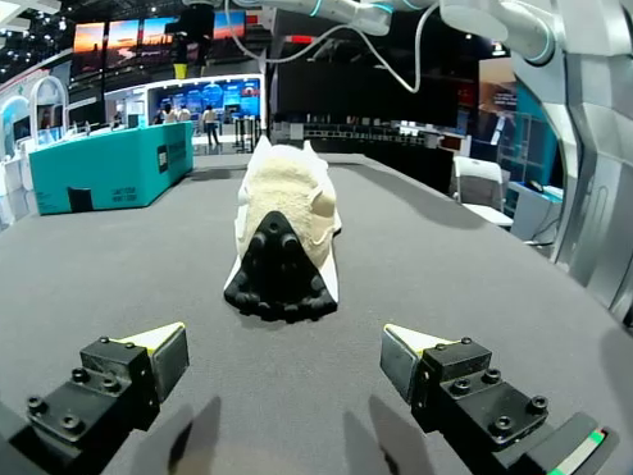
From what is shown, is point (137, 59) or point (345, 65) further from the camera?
point (137, 59)

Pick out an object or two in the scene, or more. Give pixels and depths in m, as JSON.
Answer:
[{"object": "tan shoe", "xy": [281, 233], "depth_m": 0.170}]

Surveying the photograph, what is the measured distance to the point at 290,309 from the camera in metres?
0.190

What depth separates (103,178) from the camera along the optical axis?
0.363 m

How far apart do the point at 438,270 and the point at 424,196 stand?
30.7 cm

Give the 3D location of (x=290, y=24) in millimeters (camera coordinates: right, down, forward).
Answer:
(-186, -1790, 1763)

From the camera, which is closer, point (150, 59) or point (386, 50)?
point (386, 50)

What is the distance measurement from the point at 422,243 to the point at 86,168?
56.1cm

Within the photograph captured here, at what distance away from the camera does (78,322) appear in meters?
0.154

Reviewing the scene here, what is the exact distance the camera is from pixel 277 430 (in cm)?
11.5

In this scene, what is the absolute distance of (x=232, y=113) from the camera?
5439mm

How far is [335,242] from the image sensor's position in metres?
0.322

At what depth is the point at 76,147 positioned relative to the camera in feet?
1.055

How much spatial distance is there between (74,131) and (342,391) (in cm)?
621.1

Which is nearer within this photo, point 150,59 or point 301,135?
point 301,135

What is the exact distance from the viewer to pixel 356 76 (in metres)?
2.274

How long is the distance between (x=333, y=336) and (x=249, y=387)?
71mm

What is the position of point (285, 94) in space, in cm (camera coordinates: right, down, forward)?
(-27.3, -132.3, 224.3)
